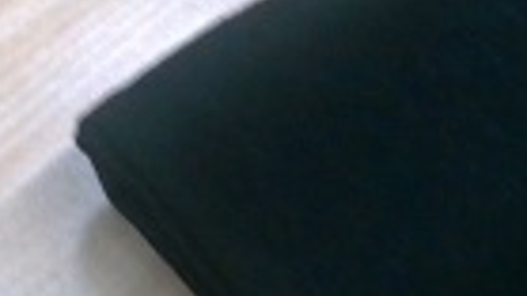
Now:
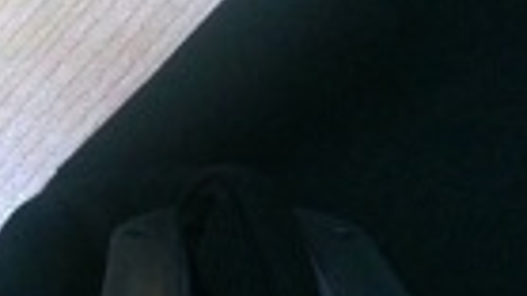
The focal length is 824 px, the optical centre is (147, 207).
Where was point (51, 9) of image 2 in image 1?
out of view
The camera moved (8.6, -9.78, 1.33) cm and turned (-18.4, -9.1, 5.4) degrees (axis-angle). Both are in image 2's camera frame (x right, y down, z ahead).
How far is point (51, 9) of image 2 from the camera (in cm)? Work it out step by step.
Match in image 1: out of view, so can't triangulate
Depth by eye ≈ 13.1 cm
